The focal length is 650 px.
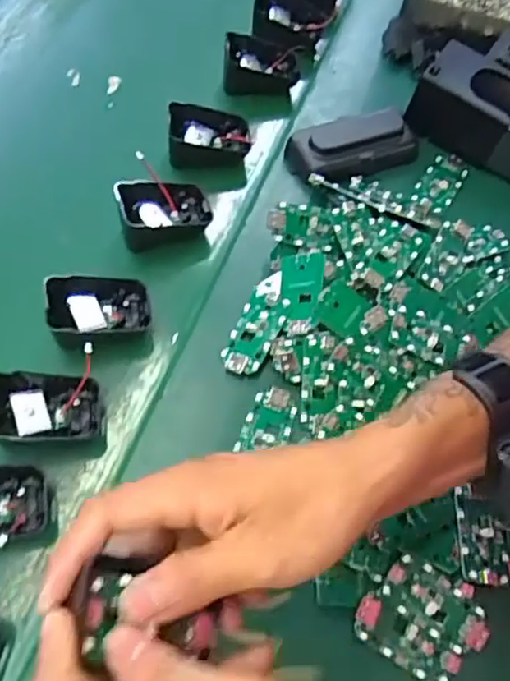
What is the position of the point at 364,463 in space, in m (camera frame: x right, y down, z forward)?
(0.048, 0.053, 0.282)

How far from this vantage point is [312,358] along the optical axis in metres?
0.435

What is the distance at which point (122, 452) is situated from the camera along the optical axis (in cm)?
42.0

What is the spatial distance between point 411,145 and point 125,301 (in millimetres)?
272

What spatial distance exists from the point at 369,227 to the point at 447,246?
0.210 ft

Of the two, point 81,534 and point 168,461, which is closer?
point 81,534

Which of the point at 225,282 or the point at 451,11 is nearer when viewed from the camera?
the point at 225,282

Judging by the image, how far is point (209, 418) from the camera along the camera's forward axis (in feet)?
1.396

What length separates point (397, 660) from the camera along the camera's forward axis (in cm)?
36.8

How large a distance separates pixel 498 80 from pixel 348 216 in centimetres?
19.3

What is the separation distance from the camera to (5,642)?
0.372 meters

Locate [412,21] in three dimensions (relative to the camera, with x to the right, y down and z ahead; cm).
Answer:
(14.7, -29.7, 59.4)

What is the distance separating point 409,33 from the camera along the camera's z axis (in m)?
0.589

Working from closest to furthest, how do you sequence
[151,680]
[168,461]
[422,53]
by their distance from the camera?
[151,680] < [168,461] < [422,53]

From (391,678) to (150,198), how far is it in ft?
1.176

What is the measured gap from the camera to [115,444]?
0.427 m

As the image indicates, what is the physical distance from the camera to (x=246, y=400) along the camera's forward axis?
1.419ft

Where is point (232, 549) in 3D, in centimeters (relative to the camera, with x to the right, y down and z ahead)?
(-0.9, 8.4, 26.4)

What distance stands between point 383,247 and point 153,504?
0.277 meters

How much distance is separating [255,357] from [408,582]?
0.168m

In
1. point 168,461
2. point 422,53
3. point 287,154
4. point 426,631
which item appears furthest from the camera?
point 422,53

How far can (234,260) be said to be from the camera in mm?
494

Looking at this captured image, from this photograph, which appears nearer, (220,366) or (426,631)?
(426,631)
